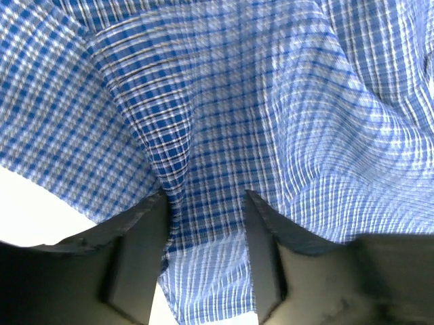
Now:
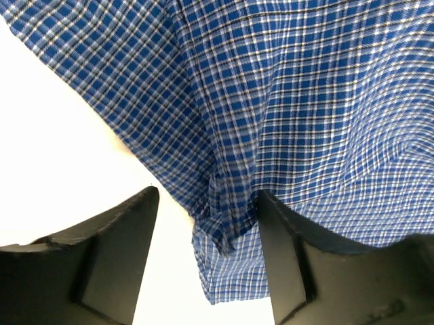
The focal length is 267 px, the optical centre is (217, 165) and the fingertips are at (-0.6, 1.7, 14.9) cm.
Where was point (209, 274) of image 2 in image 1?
[175, 306]
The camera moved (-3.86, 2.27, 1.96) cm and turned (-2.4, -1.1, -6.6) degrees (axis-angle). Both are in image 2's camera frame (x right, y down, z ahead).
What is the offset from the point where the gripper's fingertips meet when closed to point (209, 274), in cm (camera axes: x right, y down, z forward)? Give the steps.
Match in image 1: (175, 306)
Lens distortion: small
Corrected for the turn = (175, 306) rotated by (2.4, 1.1, 6.6) degrees = (166, 286)
Parallax in x = 166 − 209 = -43 px
Pixels from centre = 166 − 217 = -51 px
Depth = (focal length × move right − pixels from centre × move ahead) ÷ parallax = (267 × (-3.86) − (-51) × 1.96) ÷ (-43) = (-1030.62 − (-99.96)) ÷ (-43) = -930.66 ÷ (-43) = 21.6 cm
Right of the camera = (x − centre x) × depth ÷ focal length = (209 − 217) × 21.6 ÷ 267 = -0.6 cm
Down from the camera = (y − centre y) × depth ÷ focal length = (274 − 165) × 21.6 ÷ 267 = 8.8 cm
From the fingertips = (right, down, depth) − fingertips = (-0.6, 8.8, 21.6) − (-0.6, 1.7, 14.9) = (0.0, 7.1, 6.7) cm
If I closed now, would that point be between the fingertips? no
